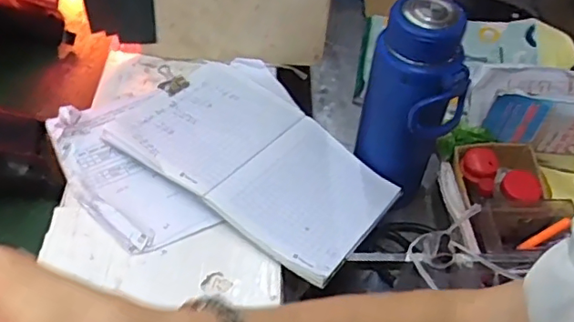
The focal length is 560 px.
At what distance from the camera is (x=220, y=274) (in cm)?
56.3

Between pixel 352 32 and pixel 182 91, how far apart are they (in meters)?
0.409

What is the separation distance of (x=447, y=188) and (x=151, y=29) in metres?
0.434

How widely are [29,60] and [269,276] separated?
0.480 meters

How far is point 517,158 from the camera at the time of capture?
758mm

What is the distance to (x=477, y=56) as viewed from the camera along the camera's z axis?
0.943 m

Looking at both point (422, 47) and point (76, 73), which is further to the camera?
point (76, 73)

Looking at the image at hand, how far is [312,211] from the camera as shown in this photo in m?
0.625

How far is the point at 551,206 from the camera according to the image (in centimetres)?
66.2

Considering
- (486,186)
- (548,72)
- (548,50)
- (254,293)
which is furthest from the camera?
(548,50)

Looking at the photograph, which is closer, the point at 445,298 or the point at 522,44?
the point at 445,298

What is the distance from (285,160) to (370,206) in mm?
114

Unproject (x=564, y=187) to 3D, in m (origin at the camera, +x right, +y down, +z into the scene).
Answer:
(0.383, 0.037, 0.777)

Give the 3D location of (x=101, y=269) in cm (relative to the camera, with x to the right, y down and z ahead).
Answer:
(-18.2, 10.7, 55.2)

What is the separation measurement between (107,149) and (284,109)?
224 mm

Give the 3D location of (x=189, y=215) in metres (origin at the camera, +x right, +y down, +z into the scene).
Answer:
(-0.102, 0.057, 0.594)

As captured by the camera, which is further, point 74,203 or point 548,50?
point 548,50

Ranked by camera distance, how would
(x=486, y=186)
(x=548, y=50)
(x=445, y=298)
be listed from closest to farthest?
(x=445, y=298), (x=486, y=186), (x=548, y=50)

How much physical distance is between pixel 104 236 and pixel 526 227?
502mm

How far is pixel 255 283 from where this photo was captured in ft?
1.840

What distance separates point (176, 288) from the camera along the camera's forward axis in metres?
0.559

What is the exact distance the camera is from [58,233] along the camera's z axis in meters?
0.572

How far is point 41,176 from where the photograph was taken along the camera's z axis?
2.051 feet
